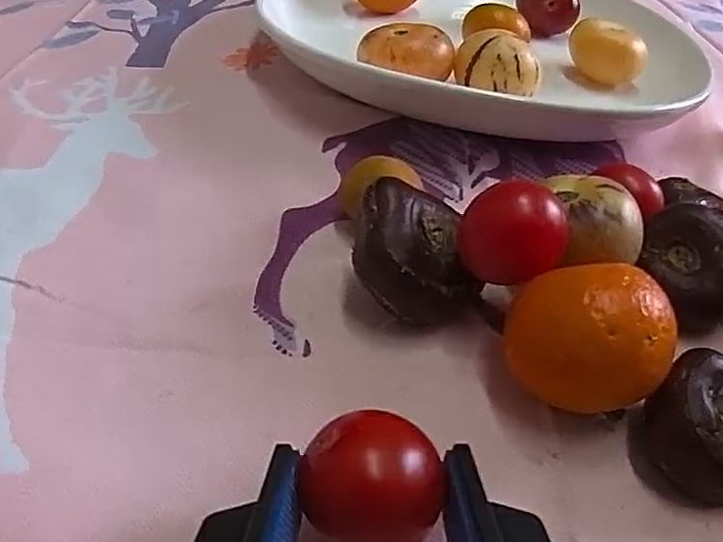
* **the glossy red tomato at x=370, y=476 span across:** 2.8 centimeters
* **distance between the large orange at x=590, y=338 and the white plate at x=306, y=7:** 27.9 centimeters
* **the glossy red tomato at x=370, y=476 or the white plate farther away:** the white plate
